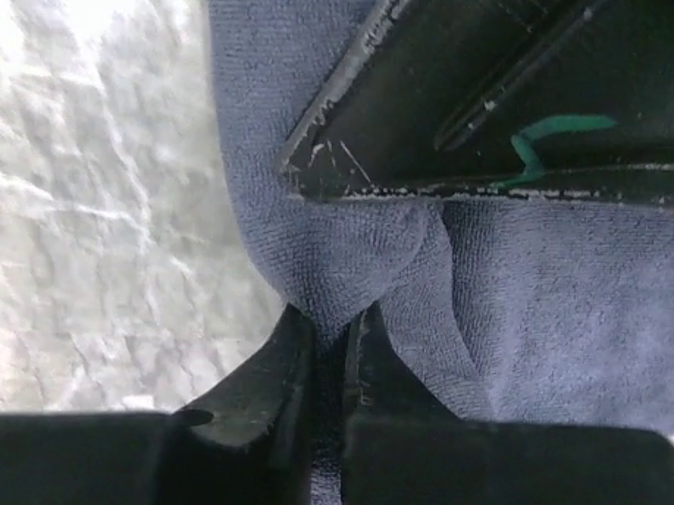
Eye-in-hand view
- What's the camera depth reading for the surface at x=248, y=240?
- 13.1 cm
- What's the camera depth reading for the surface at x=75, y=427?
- 3.4 cm
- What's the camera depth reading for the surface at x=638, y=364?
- 18.3 cm
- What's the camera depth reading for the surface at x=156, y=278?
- 16.0 cm
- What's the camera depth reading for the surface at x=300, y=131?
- 11.6 cm
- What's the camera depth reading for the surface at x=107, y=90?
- 14.4 cm
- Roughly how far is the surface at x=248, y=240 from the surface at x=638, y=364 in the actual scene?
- 13.4 cm
